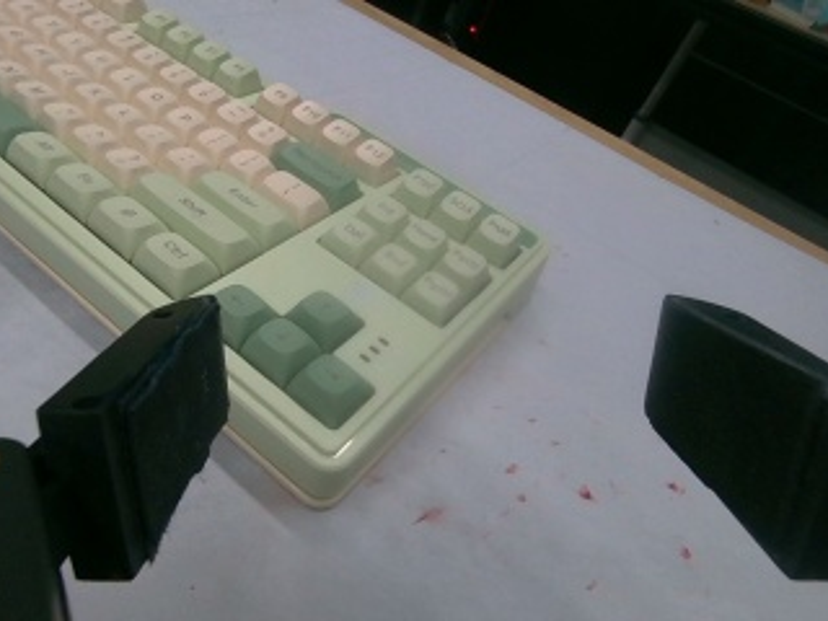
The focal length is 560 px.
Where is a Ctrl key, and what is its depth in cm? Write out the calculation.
Position in the image: (169, 262)
Edge pixels: (157, 283), (192, 248)
Size in the image = √((192 − 157)² + (283 − 248)²) = 49 px
Real size ≈ 1.5 cm
Distance from the camera = focal length × real size / size in the image = 560 × 1.5 / 49 = 17.1 cm
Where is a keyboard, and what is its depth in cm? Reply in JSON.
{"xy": [182, 182], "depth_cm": 21.0}
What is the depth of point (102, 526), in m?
0.066
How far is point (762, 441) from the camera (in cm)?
7.5
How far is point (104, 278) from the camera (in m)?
0.175
